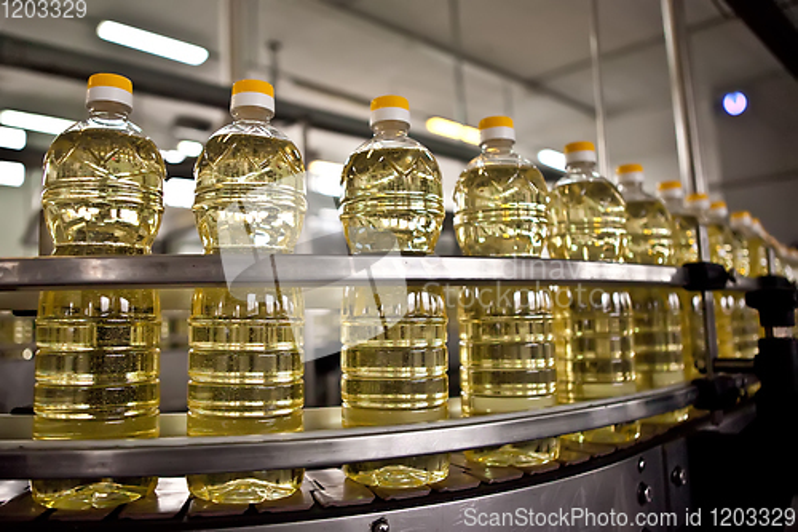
- How wide does the hand have to open to take the ribbed plastic bottle located at (98,320)?
- 7.2 centimetres
- how big is the ribbed plastic bottle located at (98,320) lengthwise
- 28.0 centimetres
